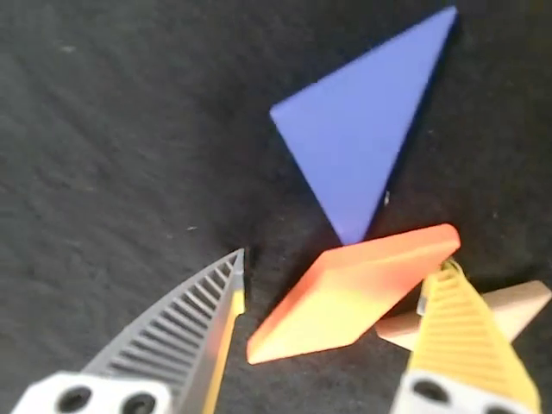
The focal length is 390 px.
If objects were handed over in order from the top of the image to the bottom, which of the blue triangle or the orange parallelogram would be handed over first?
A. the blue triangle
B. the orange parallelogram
A
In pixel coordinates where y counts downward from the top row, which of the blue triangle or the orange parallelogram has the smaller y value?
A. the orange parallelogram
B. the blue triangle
B
